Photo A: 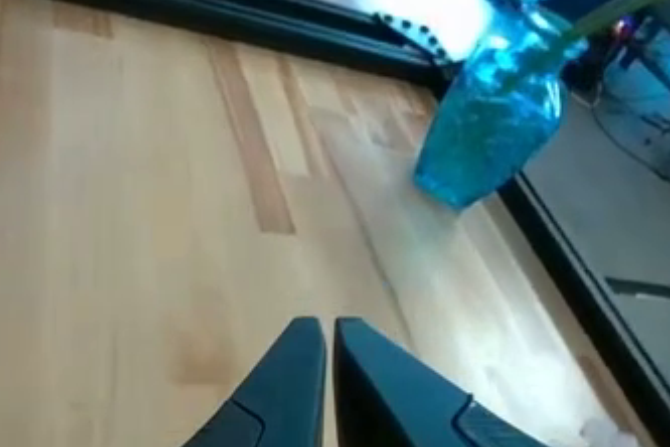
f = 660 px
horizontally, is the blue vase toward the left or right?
right
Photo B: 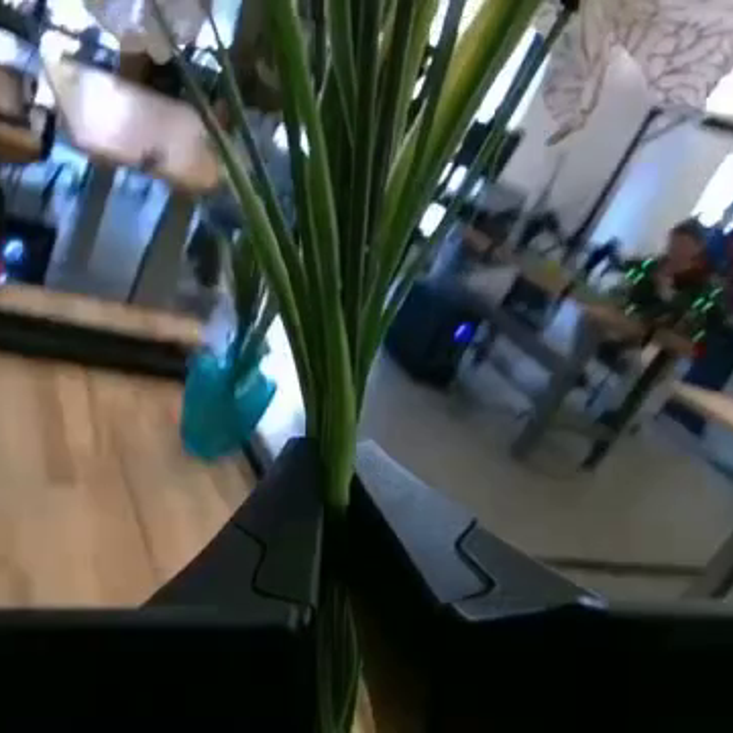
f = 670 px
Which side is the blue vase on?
left
